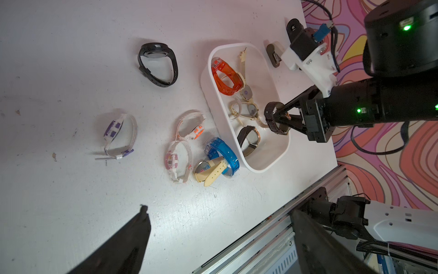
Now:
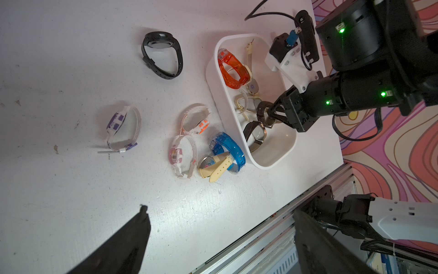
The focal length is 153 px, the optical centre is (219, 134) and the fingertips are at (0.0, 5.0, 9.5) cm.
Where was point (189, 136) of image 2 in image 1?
[184, 142]
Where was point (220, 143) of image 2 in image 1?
[215, 147]
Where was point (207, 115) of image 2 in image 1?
[202, 121]
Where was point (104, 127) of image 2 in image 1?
[101, 135]
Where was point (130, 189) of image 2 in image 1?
[126, 194]
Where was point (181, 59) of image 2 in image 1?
[176, 68]
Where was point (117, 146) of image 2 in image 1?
[114, 153]
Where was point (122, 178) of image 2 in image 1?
[118, 184]
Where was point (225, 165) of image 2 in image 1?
[219, 169]
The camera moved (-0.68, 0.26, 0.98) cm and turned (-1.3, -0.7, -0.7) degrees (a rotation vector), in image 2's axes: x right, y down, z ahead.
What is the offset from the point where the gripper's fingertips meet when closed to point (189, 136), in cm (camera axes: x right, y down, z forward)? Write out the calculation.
In image 1: (184, 142)
Lens distortion: small
Corrected for the turn = (184, 142) rotated by (1.3, 0.7, 0.7) degrees = (186, 138)
Parallax in x = 186 − 189 = -3 px, too small to triangulate
Estimated depth ≈ 27.5 cm
Right of the camera = (x − centre x) × depth ÷ focal length = (189 − 219) × 27.5 ÷ 153 = -5.4 cm
Down from the camera = (y − centre y) × depth ÷ focal length = (136 − 134) × 27.5 ÷ 153 = 0.4 cm
From the fingertips = (right, down, depth) − fingertips = (-5.4, 0.4, 27.5) − (0.0, 5.0, 9.5) = (-5.4, -4.6, 18.0) cm
If I closed now, would that point be between the fingertips? no
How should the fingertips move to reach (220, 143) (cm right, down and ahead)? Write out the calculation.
In image 1: (215, 147)
Lens distortion: small
Corrected for the turn = (215, 147) rotated by (1.3, 0.7, 0.7) degrees = (217, 143)
Parallax in x = 217 − 220 = -3 px, too small to triangulate
Estimated depth ≈ 27.2 cm
Right of the camera ≈ 0.2 cm
Down from the camera ≈ 1.3 cm
From the fingertips = (right, down, depth) − fingertips = (0.2, 1.3, 27.2) − (0.0, 5.0, 9.5) = (0.2, -3.7, 17.7) cm
If I closed now, would that point be between the fingertips? no
